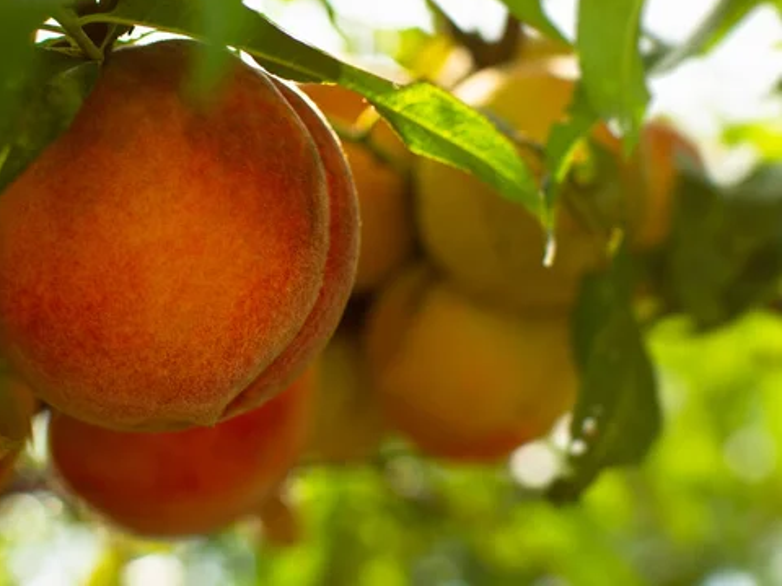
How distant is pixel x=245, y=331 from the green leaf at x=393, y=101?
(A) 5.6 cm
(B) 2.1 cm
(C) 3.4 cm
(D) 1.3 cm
A
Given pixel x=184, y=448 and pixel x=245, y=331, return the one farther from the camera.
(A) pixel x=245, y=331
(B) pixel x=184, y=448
B
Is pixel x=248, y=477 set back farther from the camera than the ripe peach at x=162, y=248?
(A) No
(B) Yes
B
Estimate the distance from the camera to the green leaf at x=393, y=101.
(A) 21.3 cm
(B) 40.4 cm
B
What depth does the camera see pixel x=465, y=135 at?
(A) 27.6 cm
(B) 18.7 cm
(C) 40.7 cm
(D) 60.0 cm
C
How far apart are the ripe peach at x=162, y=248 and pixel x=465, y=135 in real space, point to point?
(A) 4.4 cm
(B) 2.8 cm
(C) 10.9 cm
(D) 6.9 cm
D
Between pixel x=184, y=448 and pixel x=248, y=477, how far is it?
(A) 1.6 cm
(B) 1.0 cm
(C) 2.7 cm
C
